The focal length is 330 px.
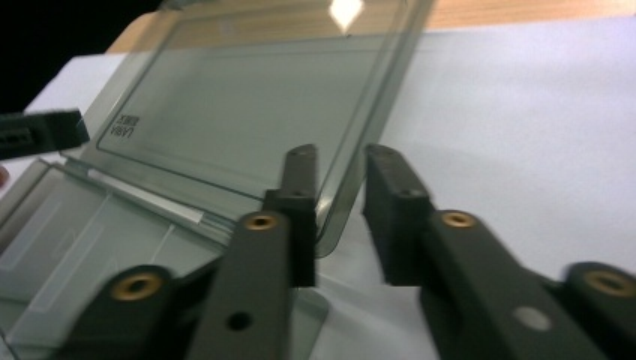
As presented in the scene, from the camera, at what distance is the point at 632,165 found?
101 mm

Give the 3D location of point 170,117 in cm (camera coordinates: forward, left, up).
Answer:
(22.4, 10.1, 4.3)

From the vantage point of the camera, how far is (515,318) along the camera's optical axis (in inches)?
1.79

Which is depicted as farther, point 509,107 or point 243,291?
point 509,107

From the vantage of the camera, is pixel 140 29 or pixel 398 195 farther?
pixel 140 29

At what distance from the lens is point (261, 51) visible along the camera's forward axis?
21.8 cm

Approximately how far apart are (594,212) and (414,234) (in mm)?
67

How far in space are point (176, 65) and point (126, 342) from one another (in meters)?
0.269

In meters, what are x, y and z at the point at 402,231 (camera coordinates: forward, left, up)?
(0.074, -0.019, -0.012)

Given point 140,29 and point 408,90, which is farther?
point 140,29

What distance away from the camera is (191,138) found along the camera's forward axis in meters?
0.199

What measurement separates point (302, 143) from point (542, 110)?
0.099 metres

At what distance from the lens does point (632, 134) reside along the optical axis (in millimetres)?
105

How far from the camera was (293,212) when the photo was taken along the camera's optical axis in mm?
75

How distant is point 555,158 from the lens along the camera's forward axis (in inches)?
4.38

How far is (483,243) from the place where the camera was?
0.205 feet

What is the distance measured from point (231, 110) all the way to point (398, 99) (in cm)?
9.9

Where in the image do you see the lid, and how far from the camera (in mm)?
(248, 105), 191 mm
